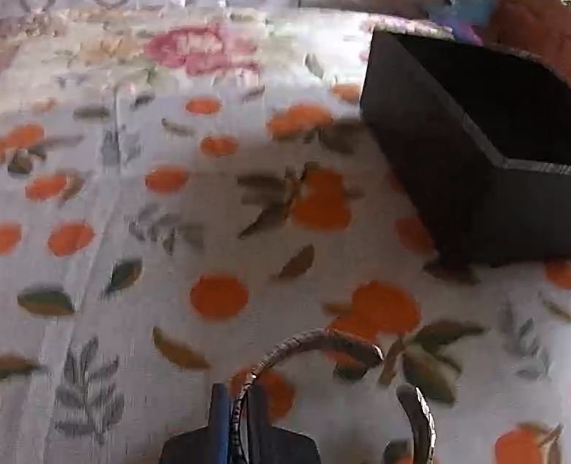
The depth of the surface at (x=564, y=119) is 0.24 m.
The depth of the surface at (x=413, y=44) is 0.24 m.
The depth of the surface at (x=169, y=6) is 1.80 m.
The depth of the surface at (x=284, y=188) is 0.21 m.
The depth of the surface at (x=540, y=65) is 0.25 m.
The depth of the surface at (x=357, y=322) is 0.16 m.
